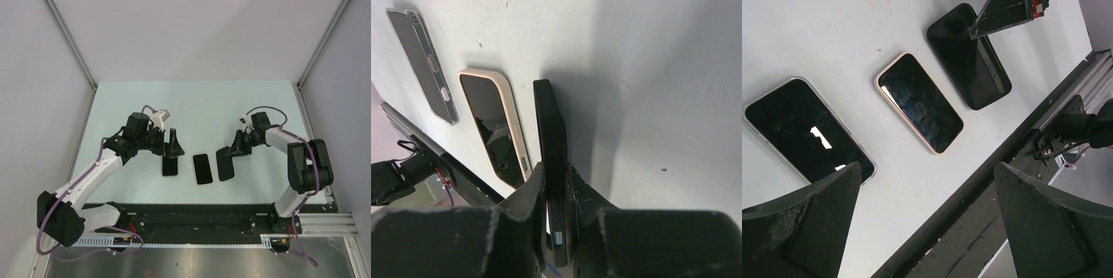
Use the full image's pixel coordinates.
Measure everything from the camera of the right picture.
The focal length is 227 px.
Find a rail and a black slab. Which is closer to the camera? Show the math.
Rail: at (982, 175), depth ≈ 41.4 cm
Black slab: at (970, 61), depth ≈ 37.6 cm
Depths: 37.6 < 41.4
Closer to the camera: black slab
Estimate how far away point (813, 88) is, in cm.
26.1
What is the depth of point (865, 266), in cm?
30.9
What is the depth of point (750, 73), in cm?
23.9
